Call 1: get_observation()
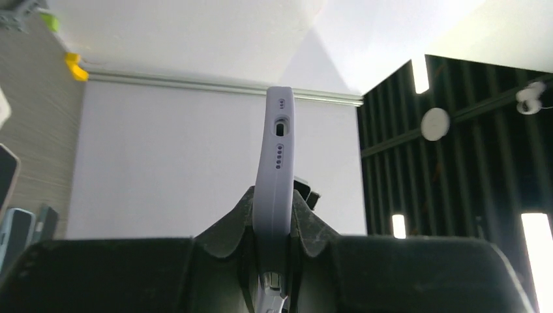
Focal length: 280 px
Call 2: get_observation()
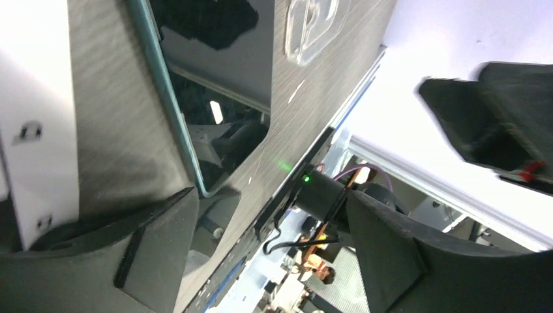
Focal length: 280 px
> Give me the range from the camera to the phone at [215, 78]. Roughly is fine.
0.13 m
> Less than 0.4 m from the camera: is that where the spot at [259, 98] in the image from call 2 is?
yes
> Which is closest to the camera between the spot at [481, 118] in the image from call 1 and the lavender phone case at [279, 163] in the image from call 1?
the lavender phone case at [279, 163] in the image from call 1
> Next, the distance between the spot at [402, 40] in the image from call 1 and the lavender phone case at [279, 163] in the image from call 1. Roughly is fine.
0.79 m
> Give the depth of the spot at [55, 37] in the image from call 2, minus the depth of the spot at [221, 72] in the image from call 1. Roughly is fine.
-0.81 m
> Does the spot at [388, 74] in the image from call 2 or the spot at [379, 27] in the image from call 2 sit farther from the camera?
the spot at [388, 74] in the image from call 2
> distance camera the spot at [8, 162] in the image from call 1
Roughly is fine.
0.48 m
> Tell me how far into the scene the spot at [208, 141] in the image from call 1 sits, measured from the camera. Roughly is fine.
0.92 m
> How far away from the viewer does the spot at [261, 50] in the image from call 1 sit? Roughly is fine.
0.78 m
